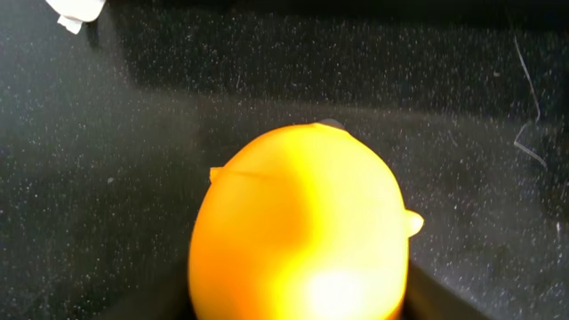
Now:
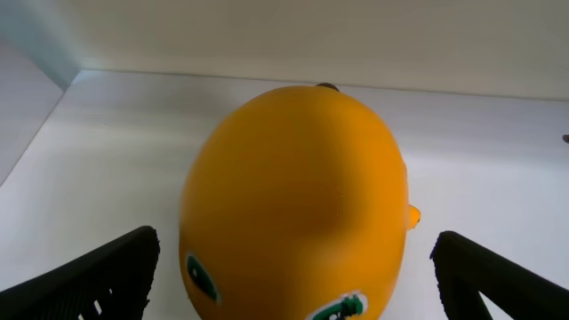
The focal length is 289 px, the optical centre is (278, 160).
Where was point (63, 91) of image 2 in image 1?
out of view
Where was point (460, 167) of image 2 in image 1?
out of view
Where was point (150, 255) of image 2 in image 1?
on the gripper
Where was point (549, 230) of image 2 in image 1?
out of view
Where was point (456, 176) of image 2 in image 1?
out of view
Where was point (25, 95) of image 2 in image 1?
out of view
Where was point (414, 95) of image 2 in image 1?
out of view
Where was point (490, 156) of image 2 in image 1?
out of view
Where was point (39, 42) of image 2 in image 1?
out of view
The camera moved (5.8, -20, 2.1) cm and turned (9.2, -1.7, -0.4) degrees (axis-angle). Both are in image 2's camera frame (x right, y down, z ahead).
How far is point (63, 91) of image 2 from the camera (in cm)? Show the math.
Same point in image 1: out of view, so can't triangulate
Depth by eye ≈ 25.8 cm
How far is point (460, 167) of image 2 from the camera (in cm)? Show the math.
Same point in image 1: out of view, so can't triangulate
Depth by eye ≈ 19.6 cm
